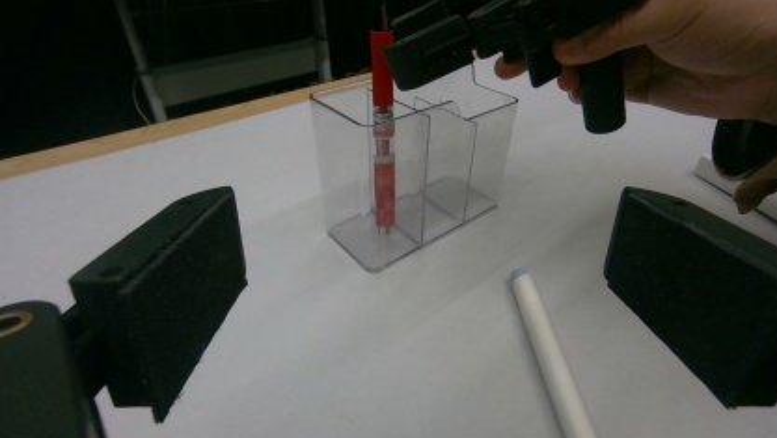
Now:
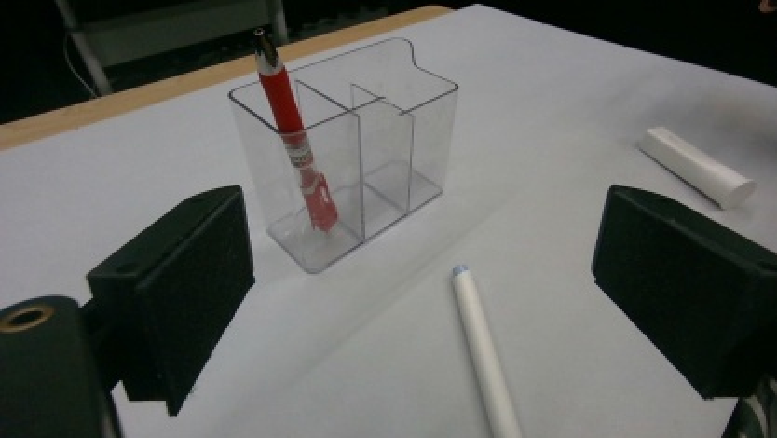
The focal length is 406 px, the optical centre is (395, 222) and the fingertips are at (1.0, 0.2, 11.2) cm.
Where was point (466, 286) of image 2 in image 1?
[527, 288]
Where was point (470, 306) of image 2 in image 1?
[531, 307]
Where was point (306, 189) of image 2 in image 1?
[380, 183]
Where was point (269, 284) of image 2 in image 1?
[328, 280]
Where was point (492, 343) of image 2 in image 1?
[557, 342]
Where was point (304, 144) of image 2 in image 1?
[386, 135]
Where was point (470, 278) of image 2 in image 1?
[530, 281]
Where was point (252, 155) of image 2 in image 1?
[324, 156]
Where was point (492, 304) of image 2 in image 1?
[553, 308]
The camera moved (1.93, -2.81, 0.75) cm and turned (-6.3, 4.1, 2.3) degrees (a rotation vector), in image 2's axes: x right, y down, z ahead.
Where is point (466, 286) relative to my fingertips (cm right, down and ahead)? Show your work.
In image 1: (527, 288)
Lens distortion: small
Without the rotation = (527, 288) rotated by (6.3, -4.1, -2.3) degrees = (496, 237)
Parallax in y = 237 - 286 = -49 px
Pixels from centre = 237 - 222 = 15 px
Depth = (focal length * move down - pixels from centre * move ahead) / parallax = (406 * (-2.81) - 15 * 0.75) / (-49) = (-1140.86 - 11.25) / (-49) = -1152.11 / (-49) = 23.5 cm
Right of the camera = (x - centre x) * depth / focal length = (466 - 395) * 23.5 / 406 = 4.1 cm
Down from the camera = (y - centre y) * depth / focal length = (286 - 222) * 23.5 / 406 = 3.7 cm
Offset = (right, down, depth) - fingertips = (4.1, 3.7, 23.5) - (1.0, 0.2, 11.2) = (3.1, 3.5, 12.3) cm
Would closing now pinch that exact spot? no
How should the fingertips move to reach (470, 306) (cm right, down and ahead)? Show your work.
In image 1: (531, 307)
Lens distortion: small
Without the rotation = (531, 307) rotated by (6.3, -4.1, -2.3) degrees = (500, 255)
Parallax in y = 255 - 306 = -51 px
Pixels from centre = 255 - 222 = 33 px
Depth = (focal length * move down - pixels from centre * move ahead) / parallax = (406 * (-2.81) - 33 * 0.75) / (-51) = (-1140.86 - 24.75) / (-51) = -1165.61 / (-51) = 22.9 cm
Right of the camera = (x - centre x) * depth / focal length = (470 - 395) * 22.9 / 406 = 4.2 cm
Down from the camera = (y - centre y) * depth / focal length = (306 - 222) * 22.9 / 406 = 4.7 cm
Offset = (right, down, depth) - fingertips = (4.2, 4.7, 22.9) - (1.0, 0.2, 11.2) = (3.2, 4.5, 11.7) cm
Would closing now pinch that exact spot? no
